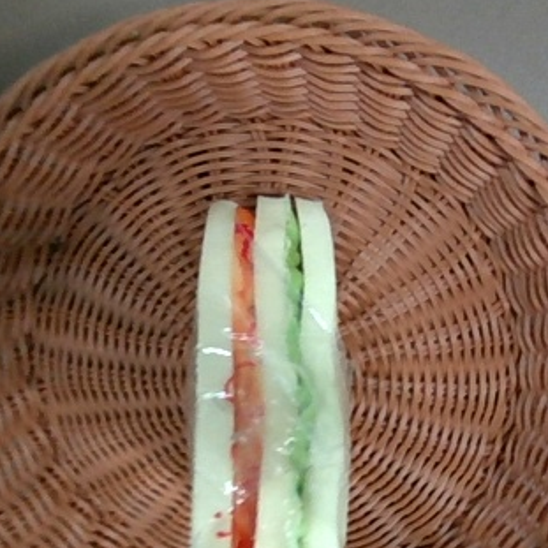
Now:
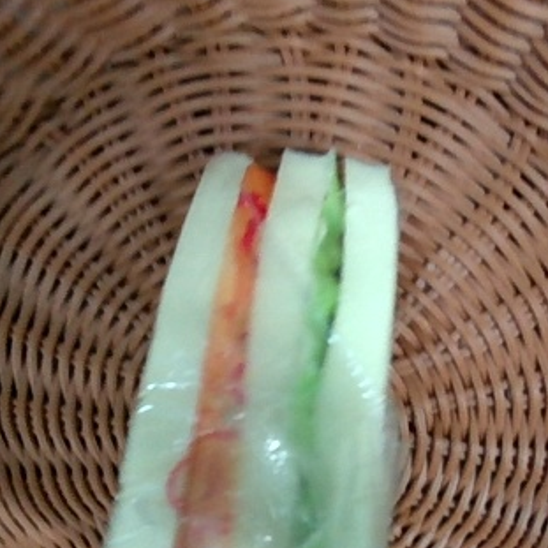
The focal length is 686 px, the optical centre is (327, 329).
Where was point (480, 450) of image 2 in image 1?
[398, 384]
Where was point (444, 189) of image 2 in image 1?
[360, 213]
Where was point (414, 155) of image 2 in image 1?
[340, 193]
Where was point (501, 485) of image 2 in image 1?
[416, 408]
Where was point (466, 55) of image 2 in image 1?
[367, 129]
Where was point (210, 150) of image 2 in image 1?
[209, 197]
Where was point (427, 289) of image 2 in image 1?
[353, 279]
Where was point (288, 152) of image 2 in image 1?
[260, 197]
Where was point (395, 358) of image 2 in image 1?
[339, 326]
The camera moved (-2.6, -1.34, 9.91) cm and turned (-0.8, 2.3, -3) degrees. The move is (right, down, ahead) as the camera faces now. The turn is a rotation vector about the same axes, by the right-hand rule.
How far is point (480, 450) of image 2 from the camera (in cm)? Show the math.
In image 1: (398, 384)
Lens distortion: small
With the camera's turn undone = (398, 384) rotated by (0.8, -2.3, 3) degrees = (368, 377)
Disparity in x = 368 - 480 = -112 px
Pixels from centre = 368 - 327 = 41 px
Depth = (focal length * move right - pixels from centre * move ahead) / disparity = (686 * (-2.6) - 41 * 9.91) / (-112) = (-1783.6 - 406.31) / (-112) = -2189.91 / (-112) = 19.6 cm
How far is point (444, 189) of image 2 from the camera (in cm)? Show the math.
In image 1: (360, 213)
Lens distortion: small
With the camera's turn undone = (360, 213) rotated by (0.8, -2.3, 3) degrees = (339, 204)
Disparity in x = 339 - 444 = -105 px
Pixels from centre = 339 - 327 = 12 px
Depth = (focal length * move right - pixels from centre * move ahead) / disparity = (686 * (-2.6) - 12 * 9.91) / (-105) = (-1783.6 - 118.92) / (-105) = -1902.52 / (-105) = 18.1 cm
